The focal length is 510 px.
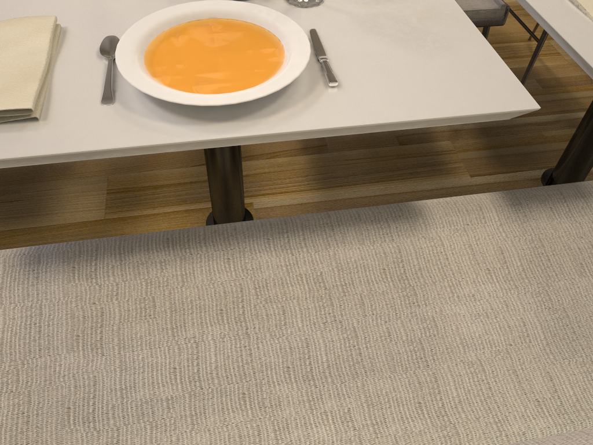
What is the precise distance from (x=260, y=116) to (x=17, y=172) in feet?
4.30

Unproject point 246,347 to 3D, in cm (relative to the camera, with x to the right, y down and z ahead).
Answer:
(-8, 24, 84)

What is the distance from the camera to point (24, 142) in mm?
730

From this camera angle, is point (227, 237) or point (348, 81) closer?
point (348, 81)

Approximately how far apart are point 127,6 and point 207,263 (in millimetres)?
531

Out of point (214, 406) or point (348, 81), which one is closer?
point (214, 406)

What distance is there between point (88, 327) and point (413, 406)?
1.77ft

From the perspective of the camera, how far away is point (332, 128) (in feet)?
2.55

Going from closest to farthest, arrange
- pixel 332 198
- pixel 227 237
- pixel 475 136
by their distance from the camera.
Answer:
pixel 227 237 < pixel 332 198 < pixel 475 136

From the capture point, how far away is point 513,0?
8.88ft

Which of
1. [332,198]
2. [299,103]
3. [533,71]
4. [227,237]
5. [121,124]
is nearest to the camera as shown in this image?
[121,124]

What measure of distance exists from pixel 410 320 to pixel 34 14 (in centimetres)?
89

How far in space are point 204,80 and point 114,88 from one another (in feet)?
0.48

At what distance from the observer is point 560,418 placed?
2.67 ft

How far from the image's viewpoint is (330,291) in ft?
2.95

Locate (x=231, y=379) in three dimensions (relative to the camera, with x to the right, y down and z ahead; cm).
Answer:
(-10, 28, 82)

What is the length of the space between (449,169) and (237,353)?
123 cm

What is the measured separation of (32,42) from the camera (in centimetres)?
87

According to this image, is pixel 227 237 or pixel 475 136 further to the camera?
pixel 475 136

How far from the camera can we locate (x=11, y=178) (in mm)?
1725

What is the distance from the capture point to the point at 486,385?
839mm

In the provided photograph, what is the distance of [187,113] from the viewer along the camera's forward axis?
2.58ft

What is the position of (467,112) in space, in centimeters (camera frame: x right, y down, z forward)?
(27, -14, 81)
